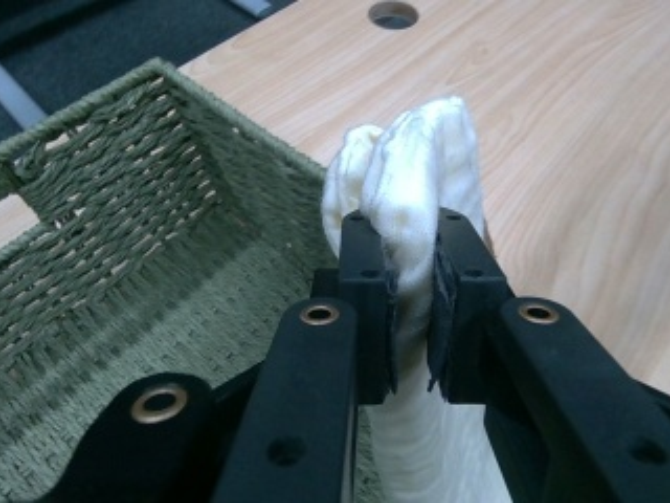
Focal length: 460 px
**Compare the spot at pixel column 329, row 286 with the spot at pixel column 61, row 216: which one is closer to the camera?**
spot at pixel column 329, row 286

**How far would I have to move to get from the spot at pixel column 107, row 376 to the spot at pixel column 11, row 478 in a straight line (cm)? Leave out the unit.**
6.0

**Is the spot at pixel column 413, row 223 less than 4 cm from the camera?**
No.

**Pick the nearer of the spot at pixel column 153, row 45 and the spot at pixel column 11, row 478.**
spot at pixel column 11, row 478

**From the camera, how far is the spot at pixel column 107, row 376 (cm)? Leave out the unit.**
26.0

